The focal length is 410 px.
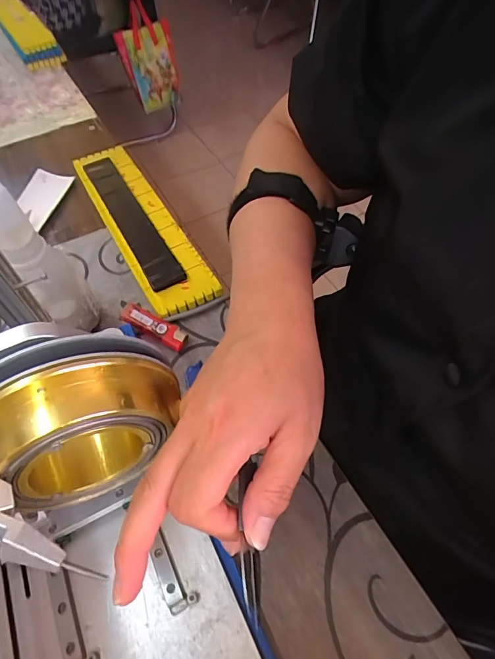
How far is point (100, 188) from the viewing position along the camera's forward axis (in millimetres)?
572

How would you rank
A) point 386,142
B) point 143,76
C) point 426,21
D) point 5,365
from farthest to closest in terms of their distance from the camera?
point 143,76 > point 386,142 > point 426,21 > point 5,365

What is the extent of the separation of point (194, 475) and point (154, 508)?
27 mm

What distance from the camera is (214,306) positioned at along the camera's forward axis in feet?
1.54

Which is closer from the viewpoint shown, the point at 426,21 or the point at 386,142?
the point at 426,21

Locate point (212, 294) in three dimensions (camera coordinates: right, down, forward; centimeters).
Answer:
(-4.0, -4.0, 47.0)

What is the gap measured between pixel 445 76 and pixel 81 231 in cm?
46.9

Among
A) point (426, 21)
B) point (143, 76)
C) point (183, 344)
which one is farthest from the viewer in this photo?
point (143, 76)

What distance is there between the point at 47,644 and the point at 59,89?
86.5cm

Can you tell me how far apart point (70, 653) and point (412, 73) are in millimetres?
425

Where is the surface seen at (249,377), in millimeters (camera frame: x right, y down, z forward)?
(1, 25, 215)

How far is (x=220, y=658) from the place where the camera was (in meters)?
0.27

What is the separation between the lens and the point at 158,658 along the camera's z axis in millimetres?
277

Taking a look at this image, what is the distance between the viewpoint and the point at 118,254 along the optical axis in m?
0.53

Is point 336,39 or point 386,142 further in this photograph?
point 336,39

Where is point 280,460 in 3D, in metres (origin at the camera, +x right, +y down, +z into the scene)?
(0.017, 0.067, 0.212)

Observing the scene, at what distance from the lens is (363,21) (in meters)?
0.26

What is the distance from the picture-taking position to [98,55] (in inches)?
60.67

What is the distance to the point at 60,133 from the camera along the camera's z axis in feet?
2.29

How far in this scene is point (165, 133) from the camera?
1778 millimetres

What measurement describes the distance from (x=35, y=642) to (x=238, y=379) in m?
0.25

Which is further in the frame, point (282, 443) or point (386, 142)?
point (386, 142)

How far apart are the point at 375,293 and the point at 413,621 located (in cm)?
24.1
